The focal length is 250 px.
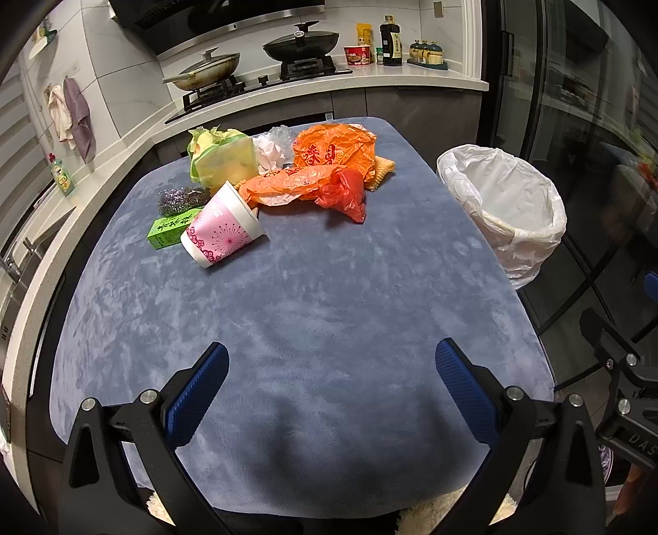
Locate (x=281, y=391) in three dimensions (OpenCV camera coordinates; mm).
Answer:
(-41, 103, 191)

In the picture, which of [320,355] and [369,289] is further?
[369,289]

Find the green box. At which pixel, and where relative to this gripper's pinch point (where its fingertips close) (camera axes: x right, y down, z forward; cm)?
(169, 231), offset (-22.6, -8.4, 17.3)

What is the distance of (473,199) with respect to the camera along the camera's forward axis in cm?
30.9

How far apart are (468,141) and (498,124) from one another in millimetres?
193

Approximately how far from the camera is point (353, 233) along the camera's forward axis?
11.59 inches

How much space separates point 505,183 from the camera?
1.430 feet

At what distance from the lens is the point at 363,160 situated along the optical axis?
322 millimetres

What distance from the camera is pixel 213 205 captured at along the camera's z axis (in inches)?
9.88

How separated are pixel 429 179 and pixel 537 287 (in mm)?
861

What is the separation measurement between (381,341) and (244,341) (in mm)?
126

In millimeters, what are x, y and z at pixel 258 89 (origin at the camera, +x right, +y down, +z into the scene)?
(-260, -647, 730)

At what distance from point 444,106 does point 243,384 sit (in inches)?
41.93

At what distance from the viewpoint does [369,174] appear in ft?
1.064

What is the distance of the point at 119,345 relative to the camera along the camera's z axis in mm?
225

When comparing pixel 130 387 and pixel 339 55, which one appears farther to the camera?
pixel 339 55

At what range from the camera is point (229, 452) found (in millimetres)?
156

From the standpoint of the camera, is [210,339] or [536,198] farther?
[536,198]
